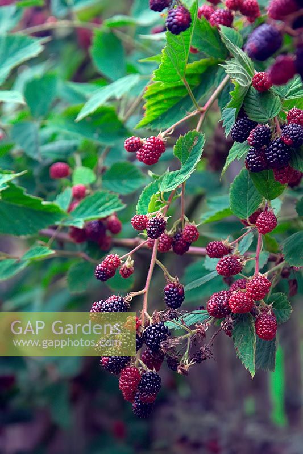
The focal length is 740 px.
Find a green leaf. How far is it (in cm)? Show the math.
Location: (245, 341)
Opposite edges: (243, 314), (252, 377)
Size in the image = sqrt((252 - 243)**2 + (377 - 314)**2) = 64 px
Real size ~ 4.3 cm
Depth = focal length * real size / size in the image = 740 * 4.3 / 64 = 49.7 cm
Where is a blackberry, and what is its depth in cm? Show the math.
Location: (263, 42)
Opposite edges: (249, 56), (277, 28)
Size in the image = sqrt((277 - 249)**2 + (56 - 28)**2) = 40 px
Real size ~ 2.4 cm
Depth = focal length * real size / size in the image = 740 * 2.4 / 40 = 44.4 cm
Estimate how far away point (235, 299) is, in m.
0.499
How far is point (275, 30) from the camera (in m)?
0.457
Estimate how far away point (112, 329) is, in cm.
52.6
